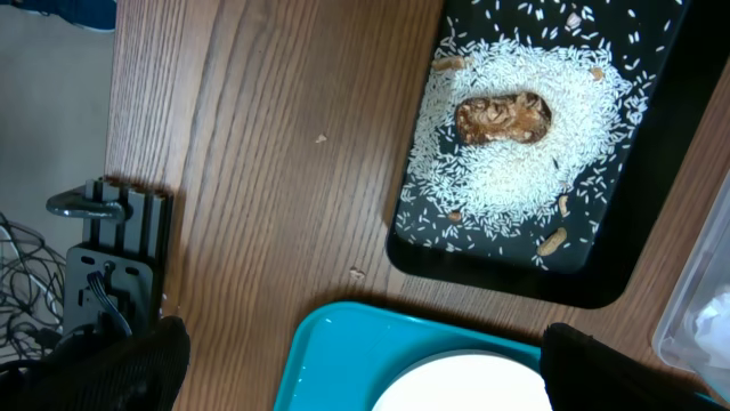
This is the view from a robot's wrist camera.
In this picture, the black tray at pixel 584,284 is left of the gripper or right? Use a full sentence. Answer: Compared with the jaws, the black tray at pixel 584,284 is off to the right.
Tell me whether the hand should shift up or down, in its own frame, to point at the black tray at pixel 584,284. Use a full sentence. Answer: In the end effector's frame, the vertical direction toward the black tray at pixel 584,284 is down.
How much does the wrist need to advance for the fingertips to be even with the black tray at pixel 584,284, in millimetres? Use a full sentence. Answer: Ignoring sideways offset, the black tray at pixel 584,284 is ahead of the fingertips along the gripper's pointing direction by 177 mm.
